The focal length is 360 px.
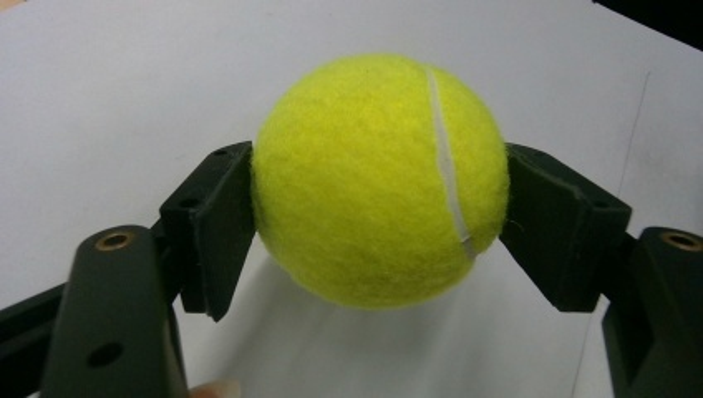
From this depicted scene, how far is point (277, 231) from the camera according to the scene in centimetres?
9.2

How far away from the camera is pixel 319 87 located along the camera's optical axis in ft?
0.286

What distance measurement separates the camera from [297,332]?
0.402 ft

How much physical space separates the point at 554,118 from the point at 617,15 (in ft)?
0.493

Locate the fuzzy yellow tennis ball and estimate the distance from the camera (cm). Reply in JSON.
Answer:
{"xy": [380, 178], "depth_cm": 7.9}

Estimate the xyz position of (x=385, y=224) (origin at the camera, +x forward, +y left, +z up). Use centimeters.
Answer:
(8.0, -0.8, -0.6)

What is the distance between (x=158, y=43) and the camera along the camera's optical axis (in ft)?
0.596

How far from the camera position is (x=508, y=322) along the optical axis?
138mm

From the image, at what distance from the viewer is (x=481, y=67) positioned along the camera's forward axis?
21.7 cm

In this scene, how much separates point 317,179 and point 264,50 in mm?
138

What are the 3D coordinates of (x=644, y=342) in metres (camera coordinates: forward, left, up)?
(0.066, -0.054, -0.026)

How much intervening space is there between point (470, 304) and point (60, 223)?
0.154 metres

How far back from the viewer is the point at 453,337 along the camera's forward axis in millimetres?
131

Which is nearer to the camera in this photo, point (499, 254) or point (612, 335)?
point (612, 335)

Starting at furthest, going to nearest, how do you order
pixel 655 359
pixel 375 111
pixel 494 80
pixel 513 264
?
pixel 494 80, pixel 513 264, pixel 375 111, pixel 655 359

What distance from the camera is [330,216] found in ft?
0.270

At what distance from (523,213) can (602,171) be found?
129 mm

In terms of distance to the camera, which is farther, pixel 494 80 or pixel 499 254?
pixel 494 80
